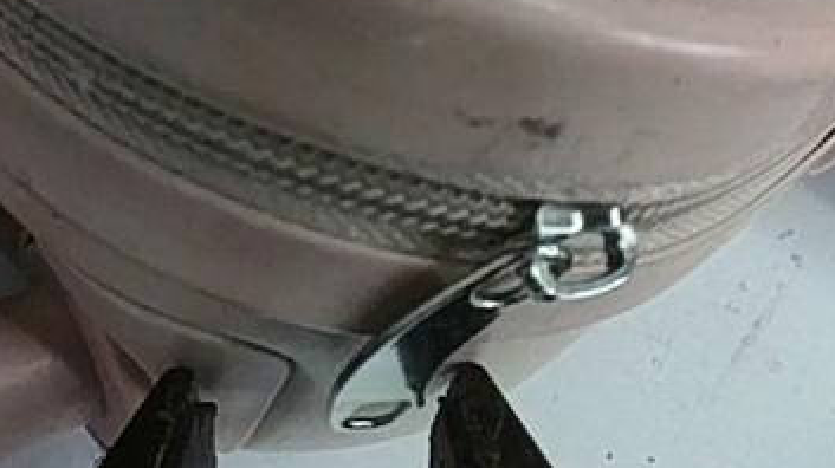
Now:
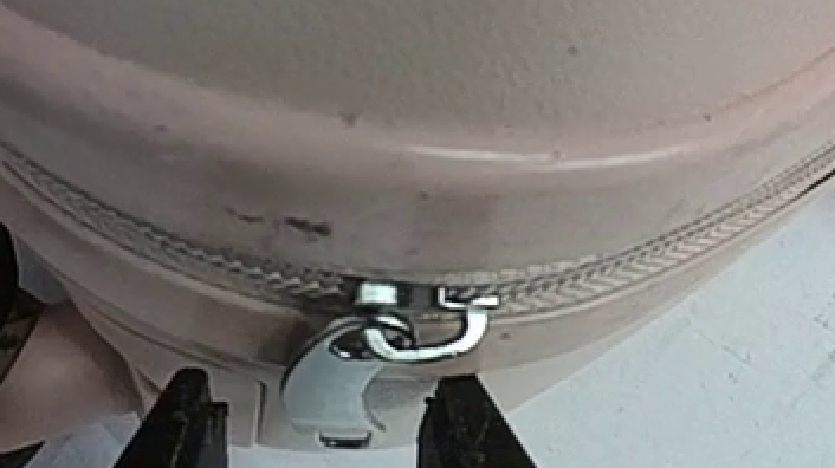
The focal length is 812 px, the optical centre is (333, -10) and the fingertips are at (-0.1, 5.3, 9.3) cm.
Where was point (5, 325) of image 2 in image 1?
out of view
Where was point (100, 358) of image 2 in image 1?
[71, 359]
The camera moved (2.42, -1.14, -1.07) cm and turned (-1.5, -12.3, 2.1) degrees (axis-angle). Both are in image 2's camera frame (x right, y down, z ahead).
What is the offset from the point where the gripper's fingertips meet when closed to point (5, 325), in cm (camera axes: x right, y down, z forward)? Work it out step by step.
In image 1: out of view, so can't triangulate
Depth ≈ 12.5 cm
Right of the camera ≈ -5.7 cm
Down from the camera ≈ 5.8 cm
Offset = (right, down, depth) - fingertips = (-5.7, 5.8, 12.5) - (-0.1, 5.3, 9.3) = (-5.6, 0.5, 3.2) cm
Would the fingertips close on that exact spot? no
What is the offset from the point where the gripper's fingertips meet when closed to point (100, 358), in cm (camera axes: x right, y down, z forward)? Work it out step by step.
In image 1: (71, 359)
Lens distortion: large, but it has little effect on this depth
Corrected for the turn = (71, 359) rotated by (1.5, 12.3, -2.1) degrees = (268, 325)
Disparity in x = 268 - 100 = 168 px
Pixels from centre = 268 - 333 = -65 px
Depth = (focal length * move right - pixels from centre * move ahead) / disparity = (812 * 2.42 - (-65) * (-1.07)) / 168 = (1965.04 - 69.55) / 168 = 1895.49 / 168 = 11.3 cm
Right of the camera ≈ -3.6 cm
Down from the camera ≈ 5.7 cm
Offset = (right, down, depth) - fingertips = (-3.6, 5.7, 11.3) - (-0.1, 5.3, 9.3) = (-3.5, 0.4, 2.0) cm
Would the fingertips close on that exact spot? no
